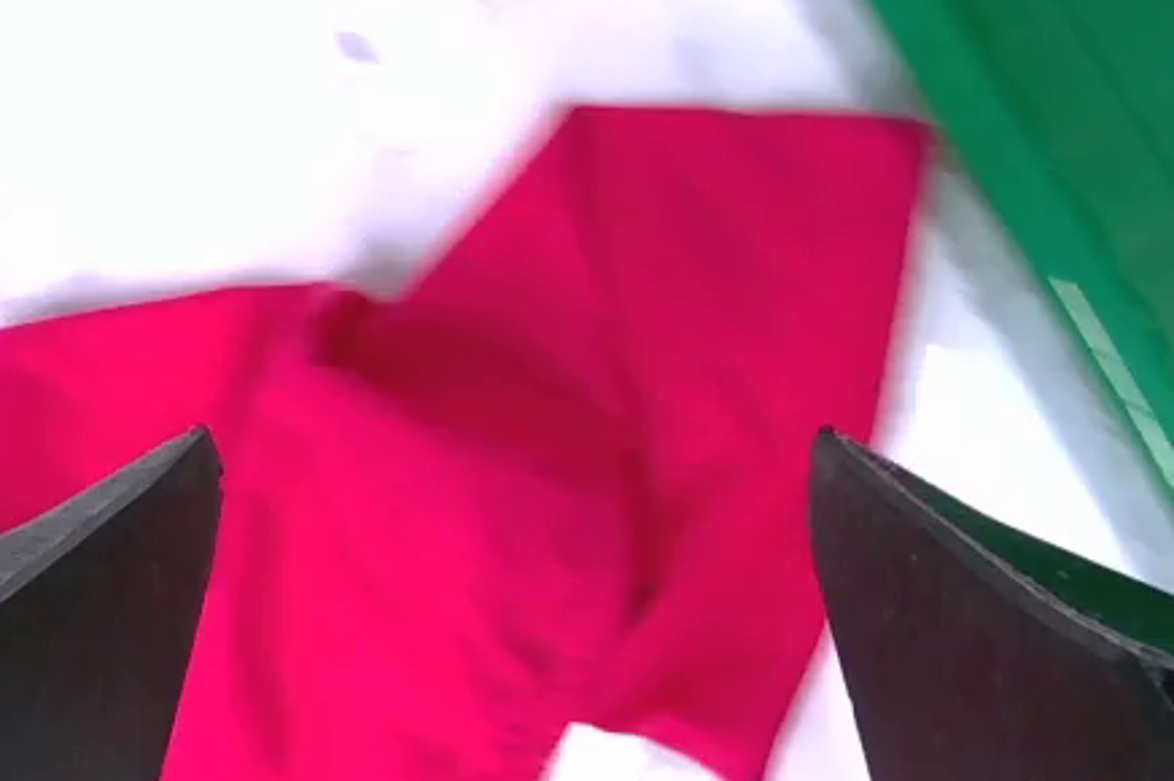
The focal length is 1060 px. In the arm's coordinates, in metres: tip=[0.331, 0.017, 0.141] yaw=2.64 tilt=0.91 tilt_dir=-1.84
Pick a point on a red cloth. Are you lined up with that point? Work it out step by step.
Red cloth: pixel (512, 486)
Going straight down, the gripper lands at: (648, 400)
Offset right in the image ≈ -0.032 m
Offset up in the image ≈ -0.021 m
Image right, in the arm's axes = (cos(yaw), sin(yaw)) = (cos(2.64), sin(2.64)) = (-0.877, 0.481)
Image up, in the arm's axes = (-sin(yaw), cos(yaw)) = (-0.481, -0.877)
Move = offset right × image right + offset up × image up = -0.032 × (-0.877, 0.481) + (-0.021) × (-0.481, -0.877) = (0.038, 0.003) m
Target = tip + move = (0.331, 0.017) + (0.038, 0.003) = (0.369, 0.020) m
Distance to move = √(0.038² + 0.003²) = 0.038 m
Lined up (within 0.02 m)? 0.038 ≥ 0.02, so no
